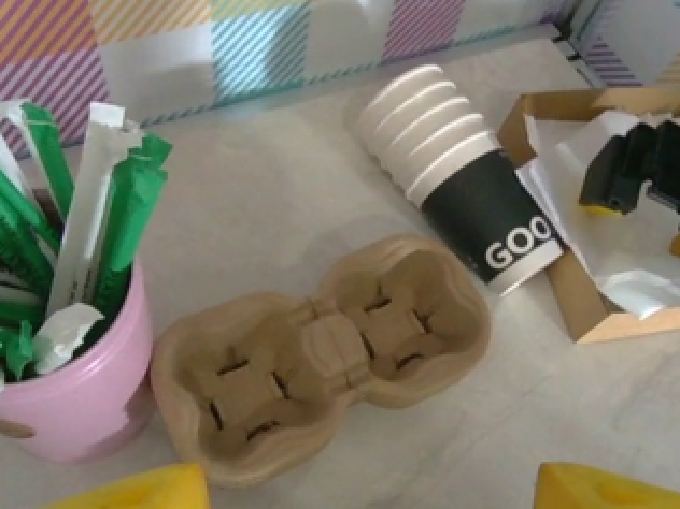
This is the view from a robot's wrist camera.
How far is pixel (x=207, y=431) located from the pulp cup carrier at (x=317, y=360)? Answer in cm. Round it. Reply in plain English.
A string stretched from pixel (x=207, y=431) to the pulp cup carrier at (x=317, y=360) would measure 8 centimeters.
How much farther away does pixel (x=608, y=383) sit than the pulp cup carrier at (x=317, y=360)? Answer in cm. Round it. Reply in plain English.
The range offset of pixel (x=608, y=383) beyond the pulp cup carrier at (x=317, y=360) is 10 centimeters.
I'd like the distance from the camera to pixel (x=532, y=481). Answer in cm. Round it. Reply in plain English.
The range from the camera to pixel (x=532, y=481) is 45 centimeters.
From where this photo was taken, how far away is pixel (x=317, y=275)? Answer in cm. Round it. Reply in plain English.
Looking through the camera, pixel (x=317, y=275) is about 50 centimeters away.
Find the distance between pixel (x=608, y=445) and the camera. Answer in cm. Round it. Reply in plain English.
Pixel (x=608, y=445) sits 47 centimeters from the camera.
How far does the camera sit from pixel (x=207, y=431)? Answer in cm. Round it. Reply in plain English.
The camera is separated from pixel (x=207, y=431) by 39 centimeters.
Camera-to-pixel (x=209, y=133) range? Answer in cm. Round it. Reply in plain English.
From the viewpoint of this photo, pixel (x=209, y=133) is 55 centimeters away.
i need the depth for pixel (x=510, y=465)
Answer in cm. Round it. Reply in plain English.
The scene depth at pixel (x=510, y=465) is 45 centimeters.
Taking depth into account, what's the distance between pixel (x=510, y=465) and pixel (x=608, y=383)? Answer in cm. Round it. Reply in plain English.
The vector from pixel (x=510, y=465) to pixel (x=608, y=383) has a length of 11 centimeters.
